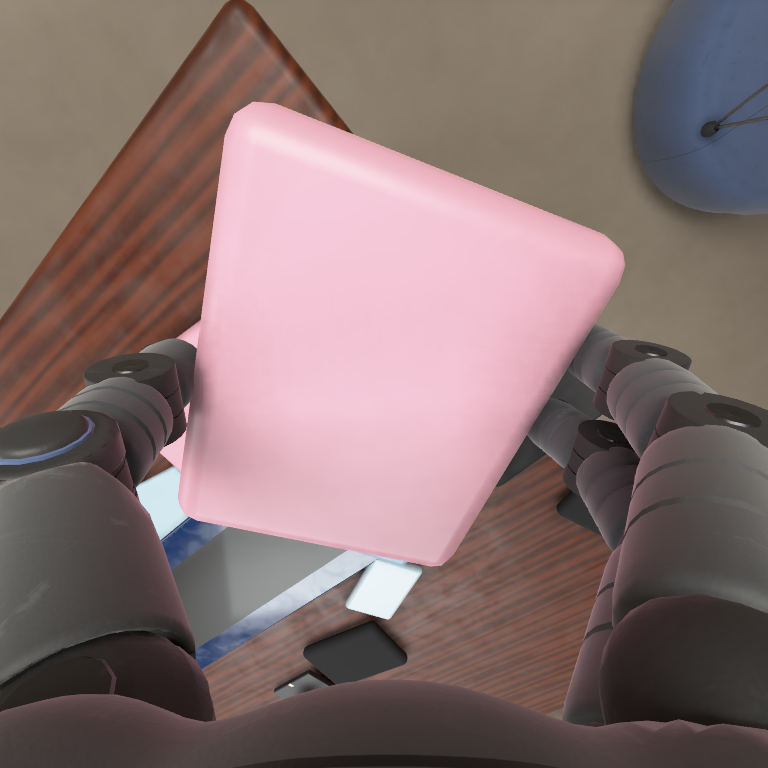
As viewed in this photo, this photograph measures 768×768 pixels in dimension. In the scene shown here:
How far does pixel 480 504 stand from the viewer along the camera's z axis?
0.168 metres

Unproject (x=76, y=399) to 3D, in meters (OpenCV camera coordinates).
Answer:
(-0.080, 0.004, 0.103)

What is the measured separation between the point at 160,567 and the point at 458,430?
4.15 inches

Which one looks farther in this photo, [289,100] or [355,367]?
[289,100]

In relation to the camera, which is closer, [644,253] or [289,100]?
[289,100]

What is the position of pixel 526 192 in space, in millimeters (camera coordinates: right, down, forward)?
(367, -493, 1017)

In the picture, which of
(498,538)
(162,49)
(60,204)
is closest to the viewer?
(498,538)

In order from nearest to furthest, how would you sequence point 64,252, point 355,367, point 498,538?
point 355,367
point 64,252
point 498,538

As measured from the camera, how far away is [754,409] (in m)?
0.086

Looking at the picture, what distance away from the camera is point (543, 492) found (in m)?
0.503

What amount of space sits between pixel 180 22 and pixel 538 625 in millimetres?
1390

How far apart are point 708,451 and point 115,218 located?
45.4 cm

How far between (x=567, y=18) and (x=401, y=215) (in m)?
1.138

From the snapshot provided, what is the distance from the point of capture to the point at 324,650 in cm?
62.1

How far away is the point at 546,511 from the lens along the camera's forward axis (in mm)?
517

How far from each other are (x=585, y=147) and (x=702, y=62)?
0.818 ft

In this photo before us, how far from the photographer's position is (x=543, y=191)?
3.332 ft

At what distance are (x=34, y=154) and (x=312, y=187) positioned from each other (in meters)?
1.331

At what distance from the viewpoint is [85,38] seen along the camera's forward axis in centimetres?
88.6

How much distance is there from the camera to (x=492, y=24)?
0.871 m

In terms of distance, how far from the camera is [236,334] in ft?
0.415

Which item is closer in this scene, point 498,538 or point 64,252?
point 64,252

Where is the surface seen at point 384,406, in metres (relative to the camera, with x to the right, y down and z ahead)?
(0.000, 0.008, 0.141)
